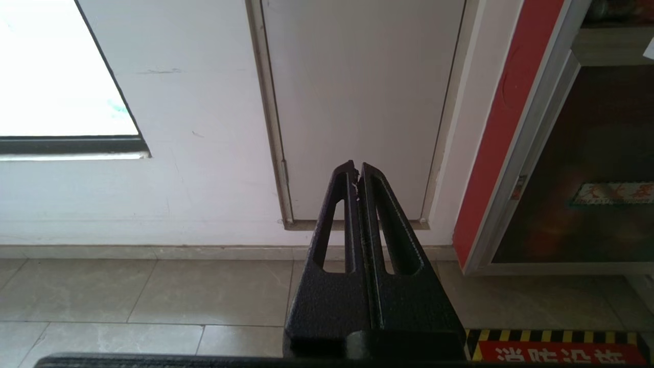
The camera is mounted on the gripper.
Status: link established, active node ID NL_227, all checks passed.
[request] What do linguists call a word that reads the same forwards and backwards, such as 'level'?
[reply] A word that reads the same in both directions is called a palindrome.
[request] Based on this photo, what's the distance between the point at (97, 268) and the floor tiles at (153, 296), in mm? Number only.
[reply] 328
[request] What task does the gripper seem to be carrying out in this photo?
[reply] No clear task is under way, as the gripper is empty and simply pointing towards a wall.
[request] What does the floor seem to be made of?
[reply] The floor seems to be made of smooth ceramic or stone tiles.
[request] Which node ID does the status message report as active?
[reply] NL_227
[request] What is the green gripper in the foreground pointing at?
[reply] The gripper is black, not green; it points towards a pale panel in the wall.
